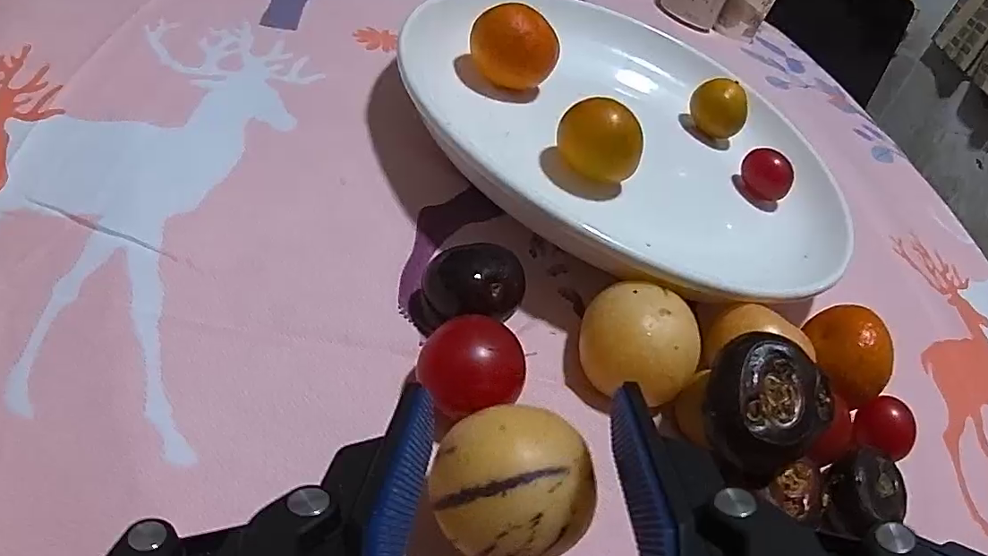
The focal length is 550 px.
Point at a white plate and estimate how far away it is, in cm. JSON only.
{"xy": [680, 225], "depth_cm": 25.2}
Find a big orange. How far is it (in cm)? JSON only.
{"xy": [849, 337], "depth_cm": 18.7}
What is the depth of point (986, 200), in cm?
116.0
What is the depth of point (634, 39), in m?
0.361
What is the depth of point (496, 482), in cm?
9.5
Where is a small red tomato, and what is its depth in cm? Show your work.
Location: (472, 362)
Edges: (419, 380), (520, 348)
Size in pixels = sqrt((520 - 419)^2 + (380 - 348)^2) = 106 px
Actual size: about 2.9 cm
Distance = focal length * actual size / size in pixels = 550 * 2.9 / 106 = 15.0 cm
